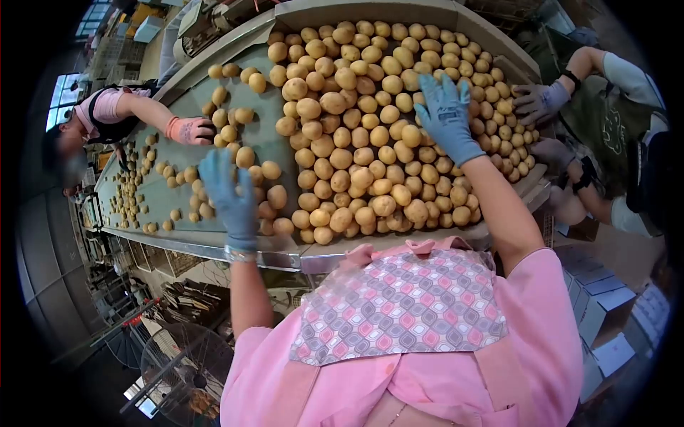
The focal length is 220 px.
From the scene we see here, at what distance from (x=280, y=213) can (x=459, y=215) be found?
39.2 centimetres

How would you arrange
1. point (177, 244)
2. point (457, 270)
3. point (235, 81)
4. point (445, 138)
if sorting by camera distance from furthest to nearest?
1. point (177, 244)
2. point (235, 81)
3. point (445, 138)
4. point (457, 270)

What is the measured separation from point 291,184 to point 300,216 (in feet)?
0.241

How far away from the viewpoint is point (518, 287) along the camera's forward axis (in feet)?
0.680

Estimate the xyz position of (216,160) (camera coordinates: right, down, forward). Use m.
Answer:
(-0.248, -0.107, 0.346)

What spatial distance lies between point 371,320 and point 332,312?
49mm

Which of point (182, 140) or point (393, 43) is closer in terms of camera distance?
point (393, 43)

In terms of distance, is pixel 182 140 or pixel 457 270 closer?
pixel 457 270

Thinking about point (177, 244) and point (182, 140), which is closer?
point (182, 140)

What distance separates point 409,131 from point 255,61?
0.397m

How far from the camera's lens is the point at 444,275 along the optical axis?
9.58 inches

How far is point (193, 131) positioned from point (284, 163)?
0.877 ft

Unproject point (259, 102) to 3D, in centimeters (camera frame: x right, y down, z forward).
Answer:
(-20.1, -25.8, 41.2)

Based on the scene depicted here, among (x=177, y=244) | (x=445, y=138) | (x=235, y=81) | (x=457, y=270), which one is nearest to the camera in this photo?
(x=457, y=270)

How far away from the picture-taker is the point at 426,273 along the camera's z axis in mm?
261

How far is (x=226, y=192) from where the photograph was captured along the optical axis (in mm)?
351

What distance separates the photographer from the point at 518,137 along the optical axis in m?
0.425

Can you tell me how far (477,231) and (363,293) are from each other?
34.6 centimetres

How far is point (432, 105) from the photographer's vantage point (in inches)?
14.17

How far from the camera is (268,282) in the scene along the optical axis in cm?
98.4

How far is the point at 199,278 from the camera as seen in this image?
2112 millimetres

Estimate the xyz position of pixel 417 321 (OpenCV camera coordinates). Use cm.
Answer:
(7.1, 10.8, 20.1)

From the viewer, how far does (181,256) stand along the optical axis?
1098 mm
